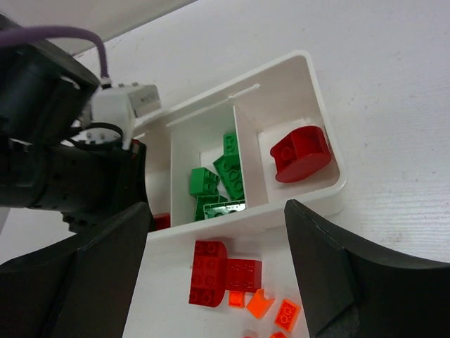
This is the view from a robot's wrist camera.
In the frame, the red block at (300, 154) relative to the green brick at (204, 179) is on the right.
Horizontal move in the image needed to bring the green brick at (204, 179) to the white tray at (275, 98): right.
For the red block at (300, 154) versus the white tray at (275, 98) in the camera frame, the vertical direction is down.
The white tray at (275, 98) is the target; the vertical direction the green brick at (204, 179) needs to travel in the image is up.
